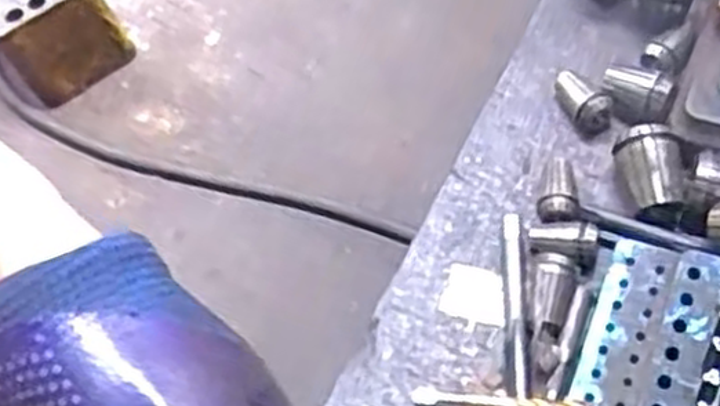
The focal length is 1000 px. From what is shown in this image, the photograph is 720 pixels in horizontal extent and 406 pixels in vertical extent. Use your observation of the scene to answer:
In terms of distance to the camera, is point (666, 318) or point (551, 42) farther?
point (551, 42)

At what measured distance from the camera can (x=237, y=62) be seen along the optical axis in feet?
5.12

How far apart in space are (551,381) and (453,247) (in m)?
0.08

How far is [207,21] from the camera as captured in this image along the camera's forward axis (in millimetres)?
1608

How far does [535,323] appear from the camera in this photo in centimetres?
44.2

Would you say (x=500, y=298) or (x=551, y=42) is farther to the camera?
(x=551, y=42)

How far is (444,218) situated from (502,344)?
7.1 cm

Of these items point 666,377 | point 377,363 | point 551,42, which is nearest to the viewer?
point 666,377

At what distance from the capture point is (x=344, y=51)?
1.55 m

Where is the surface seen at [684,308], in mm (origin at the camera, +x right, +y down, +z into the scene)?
(140, 46, 420)

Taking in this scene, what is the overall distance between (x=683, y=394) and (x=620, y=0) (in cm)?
22.3

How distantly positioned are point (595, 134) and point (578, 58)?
4.7cm

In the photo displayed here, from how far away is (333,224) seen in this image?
1.41 m

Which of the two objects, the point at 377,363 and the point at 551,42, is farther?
the point at 551,42

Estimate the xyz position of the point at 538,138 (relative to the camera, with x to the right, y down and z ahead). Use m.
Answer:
(0.090, -0.032, 0.500)

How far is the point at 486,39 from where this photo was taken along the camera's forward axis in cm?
149.7

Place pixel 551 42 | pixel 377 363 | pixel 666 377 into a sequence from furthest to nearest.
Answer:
pixel 551 42
pixel 377 363
pixel 666 377

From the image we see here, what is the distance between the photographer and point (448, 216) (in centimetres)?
48.8

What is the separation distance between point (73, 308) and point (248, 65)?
1.33 meters

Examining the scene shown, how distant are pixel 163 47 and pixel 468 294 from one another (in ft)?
4.09

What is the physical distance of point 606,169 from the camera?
1.581 ft

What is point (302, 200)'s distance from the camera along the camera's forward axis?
1430 millimetres

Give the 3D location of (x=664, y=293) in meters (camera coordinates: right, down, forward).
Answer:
(0.134, 0.040, 0.430)
